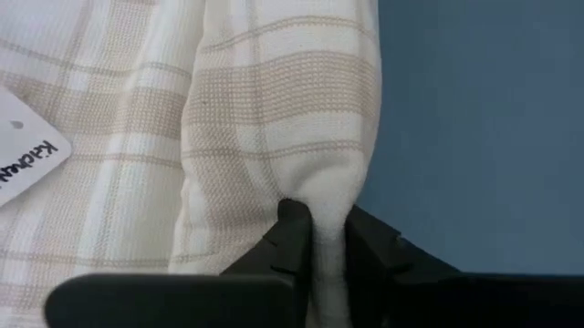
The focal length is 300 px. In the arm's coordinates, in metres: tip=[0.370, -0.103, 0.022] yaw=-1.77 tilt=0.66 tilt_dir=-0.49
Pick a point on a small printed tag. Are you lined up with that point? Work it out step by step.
Small printed tag: at (22, 149)
Going straight down, the gripper lands at: (321, 219)
Error right in the image ~ -0.119 m
Error up in the image ~ 0.029 m
Image right, in the arm's axes = (cos(yaw), sin(yaw)) = (cos(-1.77), sin(-1.77)) = (-0.198, -0.980)
Image up, in the arm's axes = (-sin(yaw), cos(yaw)) = (0.980, -0.198)
Move = error right * image right + error up * image up = -0.119 * (-0.198, -0.980) + 0.029 * (0.980, -0.198) = (0.052, 0.111) m
New position = tip + move = (0.370, -0.103) + (0.052, 0.111) = (0.422, 0.008) m
Length of the move = sqrt(0.052**2 + 0.111**2) = 0.123 m
Lined up (within 0.02 m)? 0.123 >= 0.02, so no
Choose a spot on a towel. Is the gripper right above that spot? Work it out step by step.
Towel: at (329, 205)
Going straight down, the gripper lands at: (321, 219)
Error right in the image ~ -0.003 m
Error up in the image ~ 0.003 m
Image right, in the arm's axes = (cos(yaw), sin(yaw)) = (cos(-1.77), sin(-1.77)) = (-0.198, -0.980)
Image up, in the arm's axes = (-sin(yaw), cos(yaw)) = (0.980, -0.198)
Move = error right * image right + error up * image up = -0.003 * (-0.198, -0.980) + 0.003 * (0.980, -0.198) = (0.004, 0.002) m
New position = tip + move = (0.370, -0.103) + (0.004, 0.002) = (0.374, -0.101) m
Length of the move = sqrt(0.004**2 + 0.002**2) = 0.004 m
Lined up (within 0.02 m)? 0.004 < 0.02, so yes
